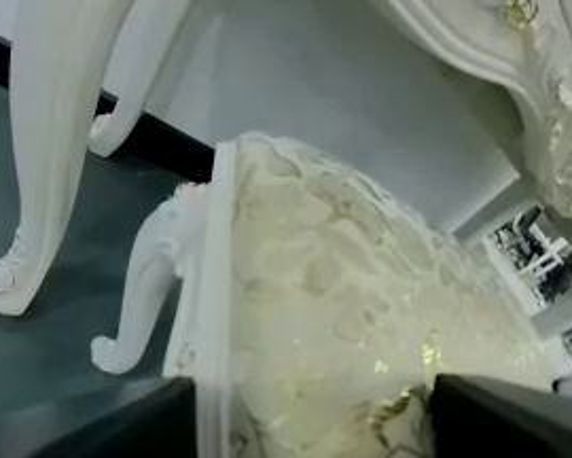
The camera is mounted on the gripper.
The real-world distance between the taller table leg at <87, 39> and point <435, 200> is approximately 843 mm.
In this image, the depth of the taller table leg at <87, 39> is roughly 156 mm.
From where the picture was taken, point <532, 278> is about 4352 mm away.
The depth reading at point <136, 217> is 575 mm.
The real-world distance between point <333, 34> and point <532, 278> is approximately 5628 mm.
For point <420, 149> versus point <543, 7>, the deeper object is point <420, 149>.
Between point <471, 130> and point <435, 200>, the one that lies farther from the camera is point <435, 200>.
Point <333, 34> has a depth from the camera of 513 mm.
